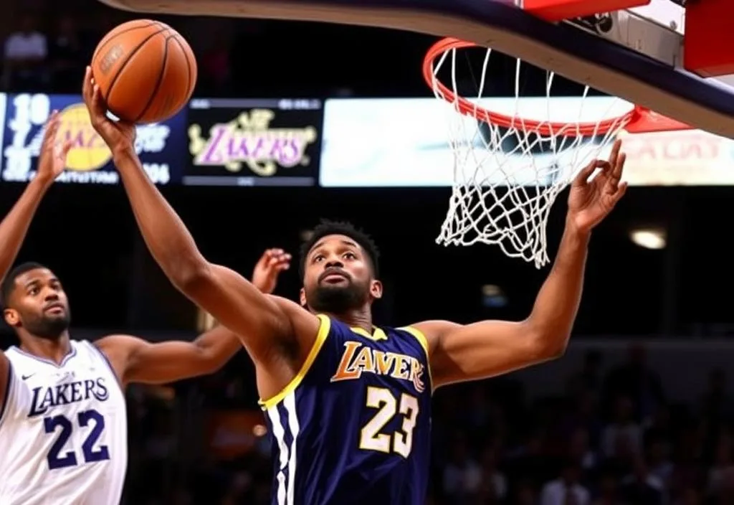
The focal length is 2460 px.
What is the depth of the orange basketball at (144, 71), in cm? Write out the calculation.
Opposite edges: (91, 70), (197, 70)
Actual span ≈ 26.0 cm
Span in pixels = 197 - 91 = 106 px
Distance = focal length · actual span / span in pixels = 2460 · 26.0 / 106 = 603.4 cm
